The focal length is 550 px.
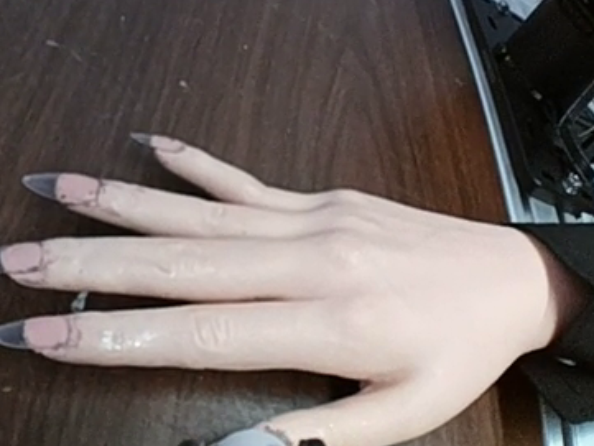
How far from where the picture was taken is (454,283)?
173 millimetres

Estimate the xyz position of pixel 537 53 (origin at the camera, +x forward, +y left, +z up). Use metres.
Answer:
(0.310, -0.150, 0.101)

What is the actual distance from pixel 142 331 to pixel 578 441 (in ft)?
0.626

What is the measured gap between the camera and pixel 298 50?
259mm

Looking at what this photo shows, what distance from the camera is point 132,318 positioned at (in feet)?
0.430

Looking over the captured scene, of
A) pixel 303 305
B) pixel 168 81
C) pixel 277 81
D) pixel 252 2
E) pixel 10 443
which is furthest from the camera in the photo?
pixel 252 2

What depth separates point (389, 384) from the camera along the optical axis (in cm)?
15.9

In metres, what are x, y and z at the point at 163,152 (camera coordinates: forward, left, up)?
(0.174, 0.043, 0.023)

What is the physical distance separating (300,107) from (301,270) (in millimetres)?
102

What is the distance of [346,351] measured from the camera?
15.1cm

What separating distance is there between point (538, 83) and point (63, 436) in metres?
0.315

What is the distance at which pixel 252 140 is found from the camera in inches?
8.40

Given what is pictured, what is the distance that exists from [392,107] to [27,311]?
0.195 meters

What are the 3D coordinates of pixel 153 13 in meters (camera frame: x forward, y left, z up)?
(0.227, 0.063, 0.092)

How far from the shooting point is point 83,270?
0.133 m

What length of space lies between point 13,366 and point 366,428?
0.098 m

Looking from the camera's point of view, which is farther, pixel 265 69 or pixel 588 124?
pixel 588 124

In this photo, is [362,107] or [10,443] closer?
[10,443]

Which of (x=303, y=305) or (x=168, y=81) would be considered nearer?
(x=303, y=305)

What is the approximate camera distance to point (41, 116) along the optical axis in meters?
0.174

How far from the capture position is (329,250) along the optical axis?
161 mm

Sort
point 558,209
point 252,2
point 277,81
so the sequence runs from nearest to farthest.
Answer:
point 277,81
point 252,2
point 558,209

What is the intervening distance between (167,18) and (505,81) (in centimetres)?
21.1
